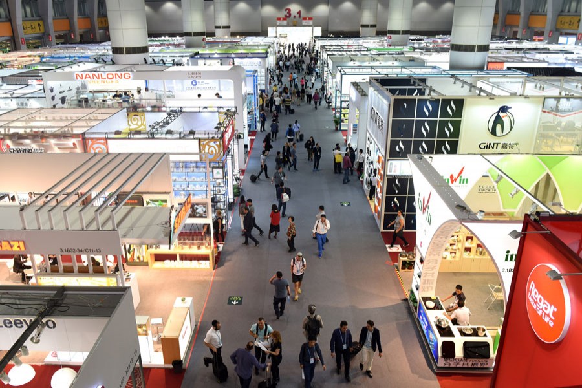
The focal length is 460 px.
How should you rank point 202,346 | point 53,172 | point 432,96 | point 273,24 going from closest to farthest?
point 202,346
point 53,172
point 432,96
point 273,24

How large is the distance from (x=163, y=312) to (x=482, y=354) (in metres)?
5.64

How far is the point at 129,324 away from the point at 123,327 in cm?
19

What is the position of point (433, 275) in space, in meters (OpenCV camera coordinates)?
(2.58, 1.48, 8.37)

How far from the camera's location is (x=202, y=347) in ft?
25.9

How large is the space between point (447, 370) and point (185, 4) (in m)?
32.0

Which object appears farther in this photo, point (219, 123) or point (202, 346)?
point (219, 123)

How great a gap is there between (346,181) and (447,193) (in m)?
7.91

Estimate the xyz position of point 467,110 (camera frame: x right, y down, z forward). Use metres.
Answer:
(4.25, -2.00, 11.13)

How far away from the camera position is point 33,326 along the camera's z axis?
13.6 ft

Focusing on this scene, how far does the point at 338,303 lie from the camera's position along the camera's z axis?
29.6 ft

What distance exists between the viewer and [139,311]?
346 inches

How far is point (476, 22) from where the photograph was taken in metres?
17.6

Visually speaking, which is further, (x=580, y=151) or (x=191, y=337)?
(x=580, y=151)

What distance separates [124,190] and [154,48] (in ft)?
70.4

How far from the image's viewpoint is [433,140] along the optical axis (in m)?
11.4

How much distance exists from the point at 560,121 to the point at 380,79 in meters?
5.18

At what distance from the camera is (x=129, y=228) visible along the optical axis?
7730 mm

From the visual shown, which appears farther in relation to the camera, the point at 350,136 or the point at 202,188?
the point at 350,136

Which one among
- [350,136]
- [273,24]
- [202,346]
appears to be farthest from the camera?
[273,24]

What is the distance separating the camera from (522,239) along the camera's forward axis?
4.59 meters

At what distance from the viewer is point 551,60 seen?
22.9m

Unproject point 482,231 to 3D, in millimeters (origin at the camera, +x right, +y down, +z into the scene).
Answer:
(2692, 533, 6504)
